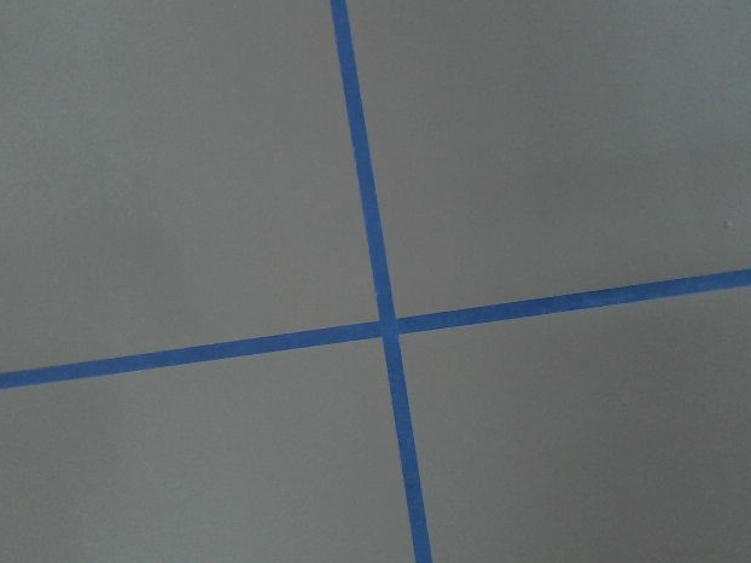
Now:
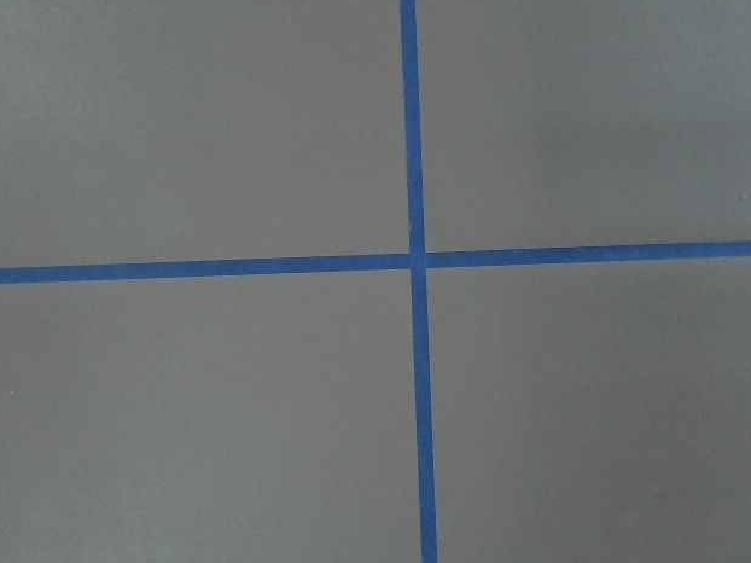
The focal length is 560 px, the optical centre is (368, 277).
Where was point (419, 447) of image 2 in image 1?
[411, 523]
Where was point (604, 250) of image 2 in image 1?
[584, 297]
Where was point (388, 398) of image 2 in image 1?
[373, 474]
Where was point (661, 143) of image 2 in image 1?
[632, 177]
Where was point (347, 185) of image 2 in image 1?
[308, 258]
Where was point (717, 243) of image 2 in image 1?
[706, 276]
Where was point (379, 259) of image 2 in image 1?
[349, 330]
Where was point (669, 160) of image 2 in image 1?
[643, 194]
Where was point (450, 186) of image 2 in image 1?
[415, 247]
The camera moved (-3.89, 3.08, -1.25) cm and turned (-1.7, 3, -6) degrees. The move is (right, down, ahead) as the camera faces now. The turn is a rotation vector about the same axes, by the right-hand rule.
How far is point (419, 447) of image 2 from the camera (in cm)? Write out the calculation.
Match in image 1: (411, 523)
Lens distortion: small
With the camera's turn undone = (411, 523) rotated by (1.7, -3, 6) degrees = (357, 505)
Disparity in x = 357 - 419 = -62 px
Pixels from centre = 357 - 368 = -11 px
Depth = (focal length * move right - pixels from centre * move ahead) / disparity = (560 * (-3.89) - (-11) * (-1.25)) / (-62) = (-2178.4 - 13.75) / (-62) = -2192.15 / (-62) = 35.4 cm
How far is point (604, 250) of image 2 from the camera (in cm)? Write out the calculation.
Match in image 1: (584, 297)
Lens distortion: small
With the camera's turn undone = (584, 297) rotated by (1.7, -3, 6) degrees = (548, 301)
Disparity in x = 548 - 604 = -56 px
Pixels from centre = 548 - 368 = 180 px
Depth = (focal length * move right - pixels from centre * move ahead) / disparity = (560 * (-3.89) - 180 * (-1.25)) / (-56) = (-2178.4 - (-225)) / (-56) = -1953.4 / (-56) = 34.9 cm
